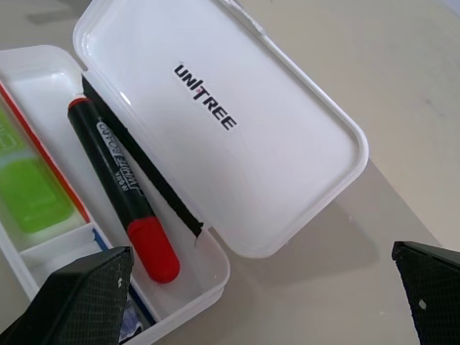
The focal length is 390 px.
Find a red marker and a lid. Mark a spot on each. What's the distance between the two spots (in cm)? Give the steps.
Red marker: pixel (145, 231), depth ≈ 18.7 cm
Lid: pixel (242, 133), depth ≈ 19.7 cm
Offset across the image ≈ 6.9 cm
Depth offset = 19.7 - 18.7 = 1.0 cm
Distance = sqrt(offset across the image^2 + depth offset^2) = sqrt(6.9^2 + 1.0^2) = 7.0 cm
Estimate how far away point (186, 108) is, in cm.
21.1
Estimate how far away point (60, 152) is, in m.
0.22
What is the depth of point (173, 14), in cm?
21.4
